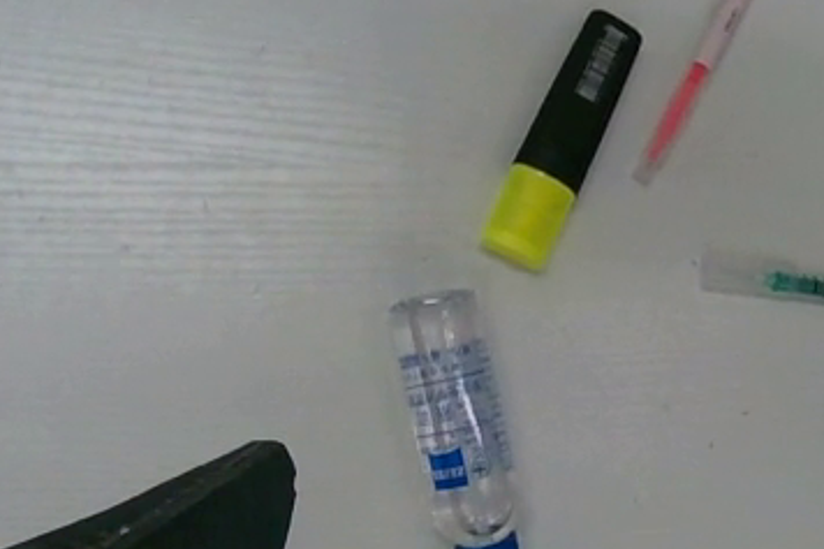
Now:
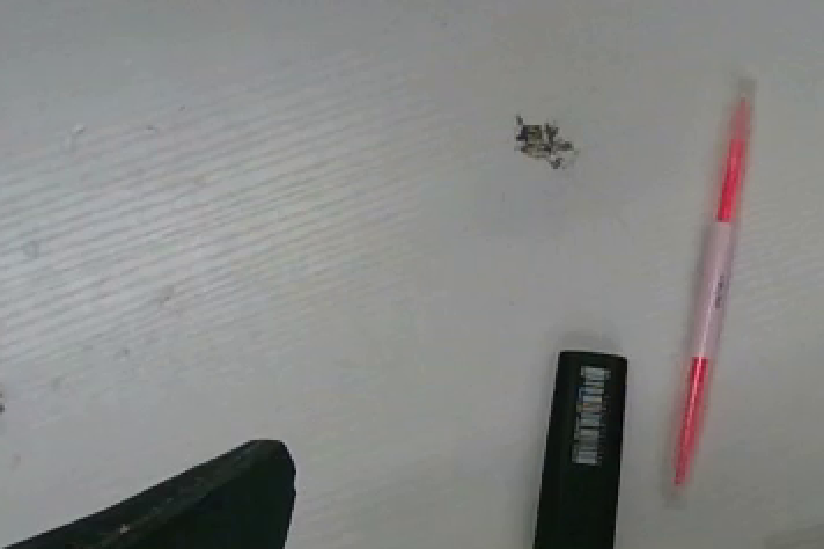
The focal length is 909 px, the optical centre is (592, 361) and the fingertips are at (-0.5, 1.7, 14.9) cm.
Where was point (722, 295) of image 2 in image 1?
[733, 23]
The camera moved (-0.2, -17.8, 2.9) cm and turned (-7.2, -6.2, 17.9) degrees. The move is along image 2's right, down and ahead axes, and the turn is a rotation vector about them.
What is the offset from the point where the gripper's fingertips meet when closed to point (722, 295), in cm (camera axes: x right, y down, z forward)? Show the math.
In image 1: (733, 23)
Lens distortion: small
Without the rotation = (733, 23) rotated by (7.2, 6.2, -17.9) degrees = (707, -166)
Disparity in y = -166 - 295 = -461 px
Pixels from centre = -166 - 361 = -527 px
Depth = (focal length · move down - pixels from centre · move ahead) / disparity = (909 · (-17.8) - (-527) · 2.9) / (-461) = (-16180.2 - (-1528.3)) / (-461) = -14651.9 / (-461) = 31.8 cm
Right of the camera = (x - centre x) · depth / focal length = (722 - 592) · 31.8 / 909 = 4.5 cm
Down from the camera = (y - centre y) · depth / focal length = (295 - 361) · 31.8 / 909 = -2.3 cm
Offset = (right, down, depth) - fingertips = (4.5, -2.3, 31.8) - (-0.5, 1.7, 14.9) = (5.0, -4.0, 16.9) cm
Is that point where the fingertips would close? no
